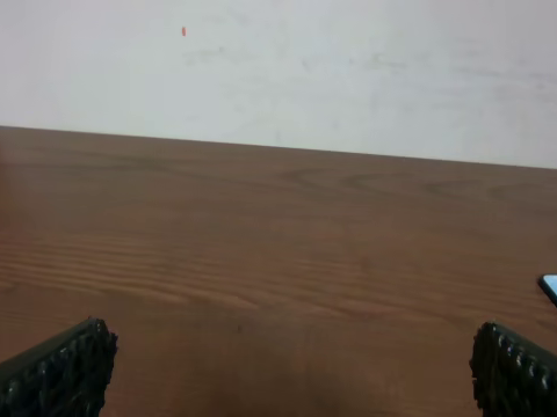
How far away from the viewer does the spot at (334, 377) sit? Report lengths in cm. 26.6cm
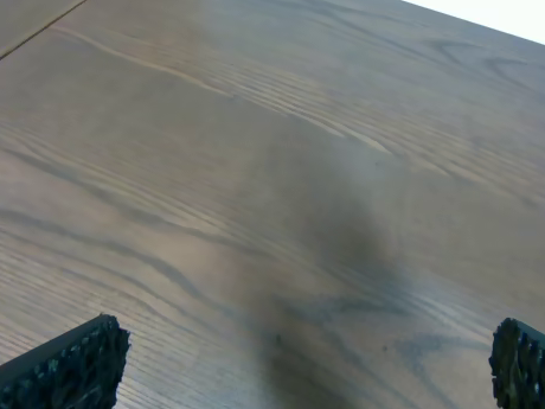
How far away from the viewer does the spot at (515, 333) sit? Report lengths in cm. 8.1cm
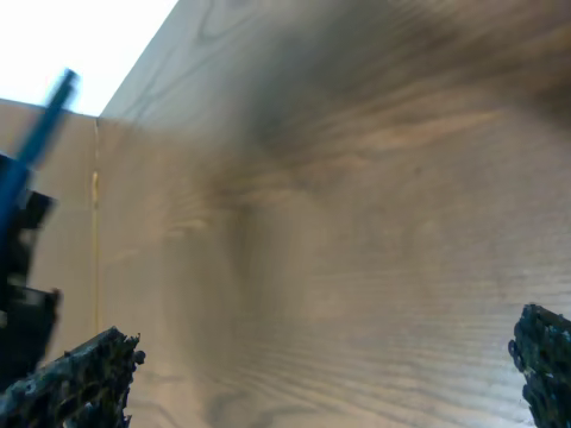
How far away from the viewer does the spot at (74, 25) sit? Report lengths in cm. 62.1cm
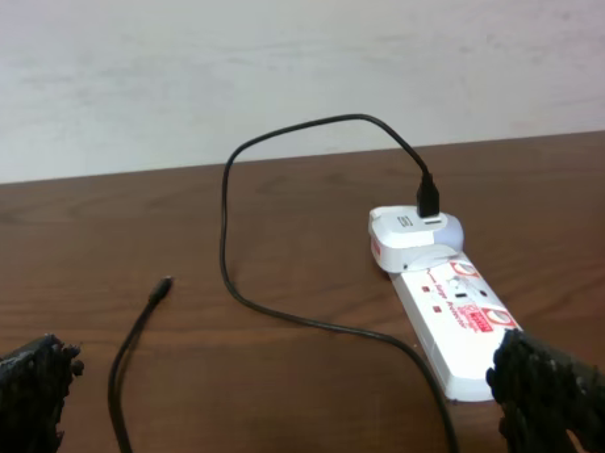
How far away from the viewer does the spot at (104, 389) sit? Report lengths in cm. 29.3cm
